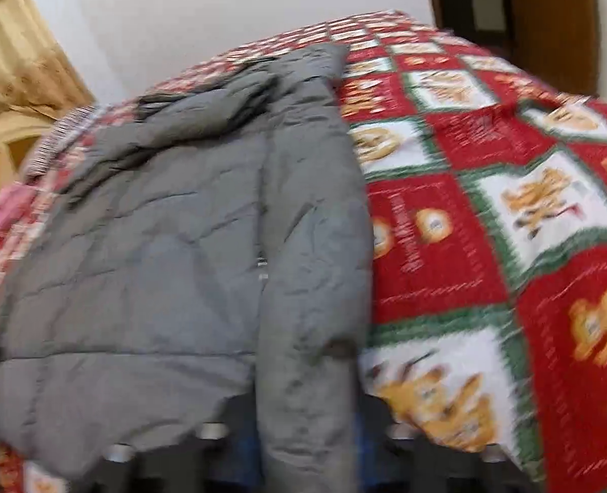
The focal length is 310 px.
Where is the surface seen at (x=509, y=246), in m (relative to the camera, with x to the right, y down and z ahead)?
(0.107, -0.004, 0.137)

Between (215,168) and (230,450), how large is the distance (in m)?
0.203

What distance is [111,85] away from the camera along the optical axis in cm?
196.1

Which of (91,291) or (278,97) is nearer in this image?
(91,291)

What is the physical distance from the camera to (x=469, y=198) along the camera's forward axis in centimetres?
16.7

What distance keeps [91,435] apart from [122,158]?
32.2 cm

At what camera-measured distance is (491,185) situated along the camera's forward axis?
169 millimetres

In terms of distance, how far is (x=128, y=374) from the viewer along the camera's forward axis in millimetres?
124

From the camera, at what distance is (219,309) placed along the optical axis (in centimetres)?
13.2

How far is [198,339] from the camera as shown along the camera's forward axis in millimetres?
124

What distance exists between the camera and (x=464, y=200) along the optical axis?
0.547 ft

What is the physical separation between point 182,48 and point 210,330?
2567 millimetres

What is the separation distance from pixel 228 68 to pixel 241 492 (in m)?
0.924

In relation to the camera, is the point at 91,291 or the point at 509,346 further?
the point at 91,291

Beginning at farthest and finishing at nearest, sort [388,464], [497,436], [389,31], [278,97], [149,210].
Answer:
[389,31] → [278,97] → [149,210] → [497,436] → [388,464]

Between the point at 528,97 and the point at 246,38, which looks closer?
the point at 528,97

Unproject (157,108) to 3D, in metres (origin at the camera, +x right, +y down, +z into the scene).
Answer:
(-0.257, -0.257, 0.479)

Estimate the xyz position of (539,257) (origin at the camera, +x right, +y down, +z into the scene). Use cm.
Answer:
(11.2, 0.1, 11.7)

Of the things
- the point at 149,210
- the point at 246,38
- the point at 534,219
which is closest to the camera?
the point at 534,219

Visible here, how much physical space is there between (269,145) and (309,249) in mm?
123

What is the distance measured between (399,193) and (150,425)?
184 mm

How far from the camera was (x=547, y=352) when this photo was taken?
3.65 inches

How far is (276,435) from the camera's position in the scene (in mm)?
84
